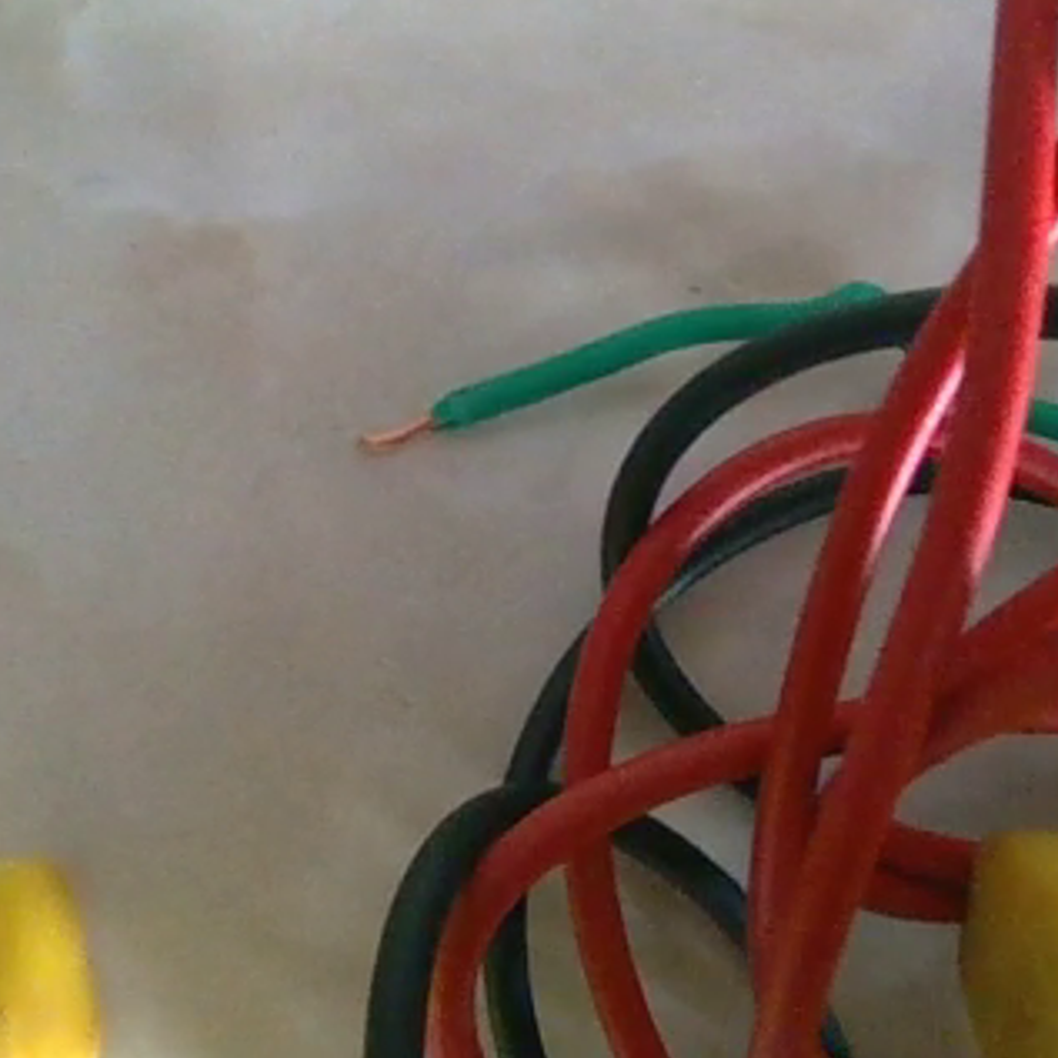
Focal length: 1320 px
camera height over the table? 9.9 cm
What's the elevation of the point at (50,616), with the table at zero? 0.0 cm
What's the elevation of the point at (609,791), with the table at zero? 1.6 cm
